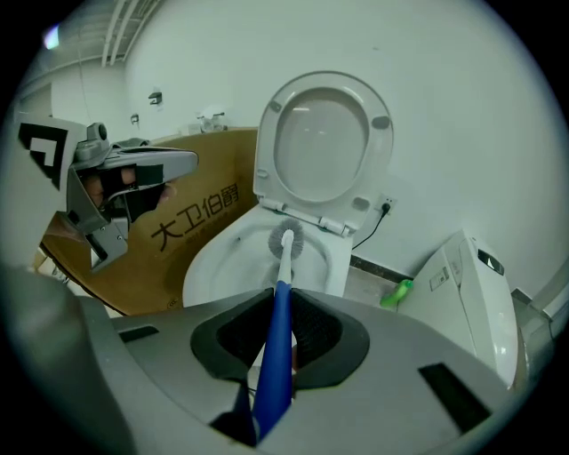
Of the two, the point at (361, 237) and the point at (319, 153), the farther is the point at (361, 237).
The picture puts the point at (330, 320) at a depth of 64mm.
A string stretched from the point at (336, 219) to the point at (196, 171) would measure 410mm.
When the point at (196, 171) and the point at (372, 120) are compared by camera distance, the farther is the point at (196, 171).
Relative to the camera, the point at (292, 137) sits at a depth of 318mm.
